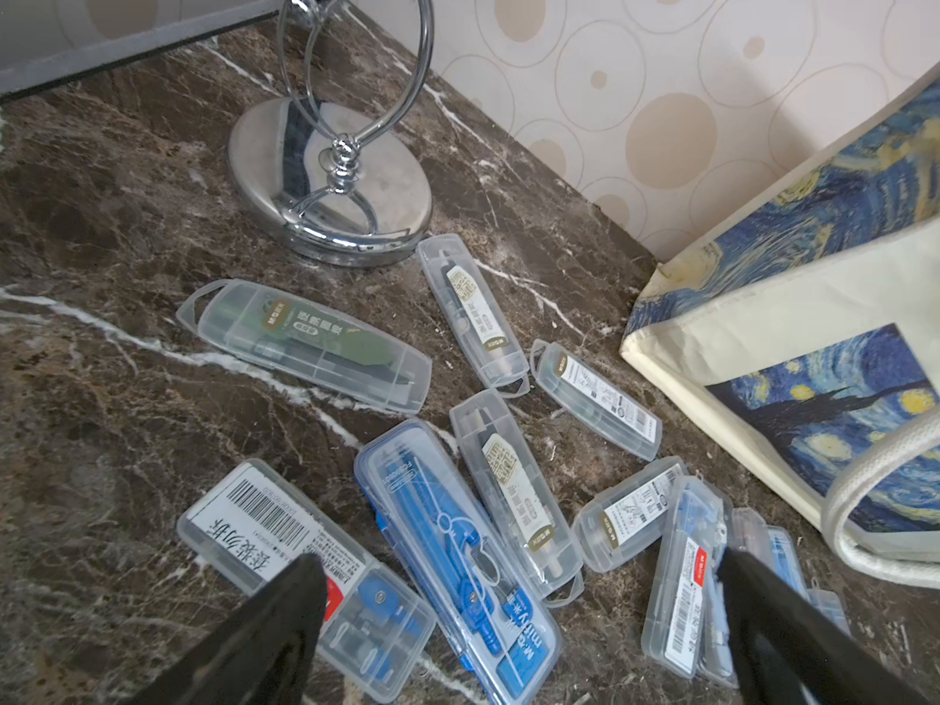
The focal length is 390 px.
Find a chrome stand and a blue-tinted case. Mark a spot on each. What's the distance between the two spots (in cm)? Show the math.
Chrome stand: at (333, 202), depth ≈ 28.5 cm
Blue-tinted case: at (443, 531), depth ≈ 22.6 cm
Difference in the image plane ≈ 21.7 cm
Depth difference = 28.5 - 22.6 = 5.9 cm
Distance = √(difference in the image plane² + depth difference²) = √(21.7² + 5.9²) = 22.5 cm
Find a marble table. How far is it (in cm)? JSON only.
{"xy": [83, 396], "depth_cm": 18.6}
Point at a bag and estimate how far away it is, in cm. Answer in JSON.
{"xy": [876, 304], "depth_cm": 25.4}
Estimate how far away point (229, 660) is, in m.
0.065
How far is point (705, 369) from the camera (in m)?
0.352
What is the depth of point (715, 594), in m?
0.306
